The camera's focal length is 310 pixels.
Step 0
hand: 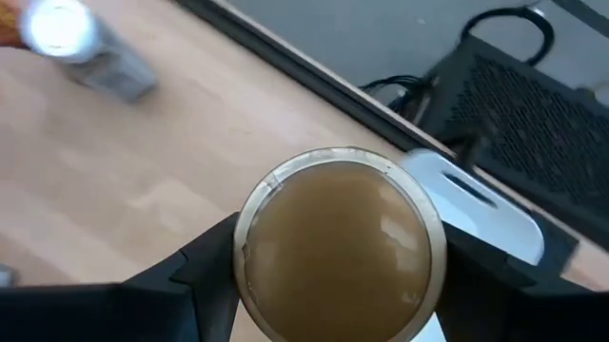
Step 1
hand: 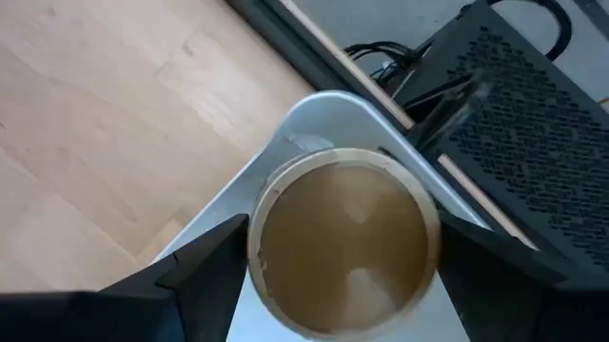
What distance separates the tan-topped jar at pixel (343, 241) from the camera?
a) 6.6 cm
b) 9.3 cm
b) 9.3 cm

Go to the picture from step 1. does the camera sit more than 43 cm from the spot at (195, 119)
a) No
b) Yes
a) No

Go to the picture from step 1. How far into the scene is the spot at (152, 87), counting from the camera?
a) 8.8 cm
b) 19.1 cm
b) 19.1 cm

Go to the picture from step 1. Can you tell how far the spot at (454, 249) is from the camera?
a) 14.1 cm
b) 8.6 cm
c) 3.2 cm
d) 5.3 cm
b) 8.6 cm

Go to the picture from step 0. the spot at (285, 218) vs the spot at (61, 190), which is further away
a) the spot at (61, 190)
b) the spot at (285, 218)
a) the spot at (61, 190)

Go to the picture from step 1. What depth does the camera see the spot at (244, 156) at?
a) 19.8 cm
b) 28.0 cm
a) 19.8 cm

